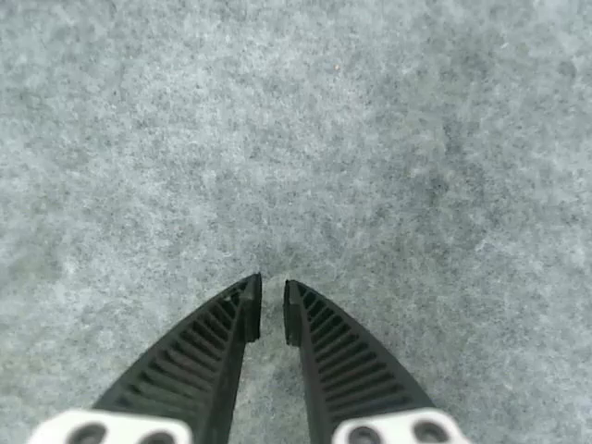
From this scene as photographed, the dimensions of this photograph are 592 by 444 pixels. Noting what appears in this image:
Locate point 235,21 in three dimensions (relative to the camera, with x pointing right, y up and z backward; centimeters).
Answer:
(-2.5, 7.1, -14.9)

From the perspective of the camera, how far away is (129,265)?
0.13m

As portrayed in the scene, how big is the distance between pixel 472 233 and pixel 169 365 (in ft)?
0.35

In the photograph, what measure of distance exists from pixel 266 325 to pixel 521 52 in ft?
0.45

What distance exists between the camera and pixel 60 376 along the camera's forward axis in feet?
0.41

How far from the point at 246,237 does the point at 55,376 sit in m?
0.07

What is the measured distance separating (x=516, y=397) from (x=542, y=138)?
0.09 m

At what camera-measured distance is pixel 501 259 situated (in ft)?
0.47

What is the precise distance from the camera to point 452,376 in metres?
0.14

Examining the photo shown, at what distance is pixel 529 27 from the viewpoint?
0.518 ft

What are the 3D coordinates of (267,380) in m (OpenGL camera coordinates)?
(-0.012, -0.049, -0.131)

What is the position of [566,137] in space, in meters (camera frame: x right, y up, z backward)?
(0.095, 0.031, -0.152)

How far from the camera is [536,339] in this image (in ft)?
0.46

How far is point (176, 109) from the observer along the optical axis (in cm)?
14.2

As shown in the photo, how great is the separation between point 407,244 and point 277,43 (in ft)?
0.28

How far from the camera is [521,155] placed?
149 millimetres

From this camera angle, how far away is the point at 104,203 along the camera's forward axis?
135 millimetres

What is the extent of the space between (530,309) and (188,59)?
0.14 meters
